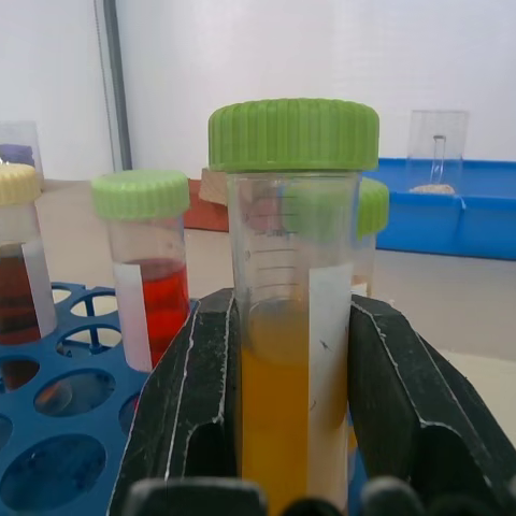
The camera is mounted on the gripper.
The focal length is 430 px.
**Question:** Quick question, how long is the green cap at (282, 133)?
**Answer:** approximately 3.2 cm

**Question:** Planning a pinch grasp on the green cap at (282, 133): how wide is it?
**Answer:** approximately 1.1 cm

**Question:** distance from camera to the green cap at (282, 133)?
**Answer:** approximately 7.0 cm

